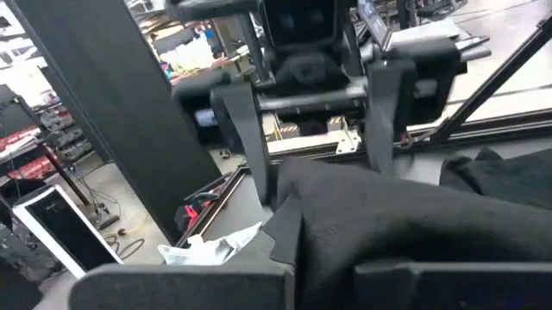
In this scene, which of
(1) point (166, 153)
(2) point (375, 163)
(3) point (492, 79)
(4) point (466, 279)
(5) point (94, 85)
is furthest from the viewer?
(1) point (166, 153)

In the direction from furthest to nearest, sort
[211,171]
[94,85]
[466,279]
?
[211,171] > [94,85] > [466,279]

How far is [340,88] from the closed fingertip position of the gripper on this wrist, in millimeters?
116

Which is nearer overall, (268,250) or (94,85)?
(268,250)

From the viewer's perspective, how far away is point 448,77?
0.179 meters

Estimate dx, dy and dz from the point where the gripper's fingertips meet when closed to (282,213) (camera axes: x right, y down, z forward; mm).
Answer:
(-9, -2, -24)

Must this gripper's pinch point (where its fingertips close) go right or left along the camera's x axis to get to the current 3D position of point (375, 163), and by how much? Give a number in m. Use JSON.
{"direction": "right", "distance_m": 0.044}

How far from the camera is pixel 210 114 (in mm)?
202

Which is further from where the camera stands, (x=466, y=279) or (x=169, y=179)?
(x=169, y=179)

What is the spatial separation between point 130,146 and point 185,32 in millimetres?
2450

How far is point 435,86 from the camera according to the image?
0.185 m

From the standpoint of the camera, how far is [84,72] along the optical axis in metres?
1.417

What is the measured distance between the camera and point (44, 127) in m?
2.569

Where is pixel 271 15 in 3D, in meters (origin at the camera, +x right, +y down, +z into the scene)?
(-0.005, -0.089, 0.175)

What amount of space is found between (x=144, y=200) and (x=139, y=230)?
1013 millimetres

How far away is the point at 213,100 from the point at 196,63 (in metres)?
3.078

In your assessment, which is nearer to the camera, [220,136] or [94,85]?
[220,136]

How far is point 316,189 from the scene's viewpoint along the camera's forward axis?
93mm

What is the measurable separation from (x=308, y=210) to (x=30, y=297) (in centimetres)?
284.4

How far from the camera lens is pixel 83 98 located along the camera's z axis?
1418 millimetres

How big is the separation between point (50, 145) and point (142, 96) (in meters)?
1.822

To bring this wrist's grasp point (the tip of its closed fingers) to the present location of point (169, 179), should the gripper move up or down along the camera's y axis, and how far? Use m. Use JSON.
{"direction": "down", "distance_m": 0.120}

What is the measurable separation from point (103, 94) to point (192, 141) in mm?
588

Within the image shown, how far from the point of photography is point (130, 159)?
1596 mm

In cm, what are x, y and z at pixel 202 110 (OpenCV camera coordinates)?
(-5.5, -3.4, 20.0)

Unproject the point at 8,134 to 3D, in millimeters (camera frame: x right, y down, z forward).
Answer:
(-2326, -197, 2381)

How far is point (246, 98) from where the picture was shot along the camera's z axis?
181 mm
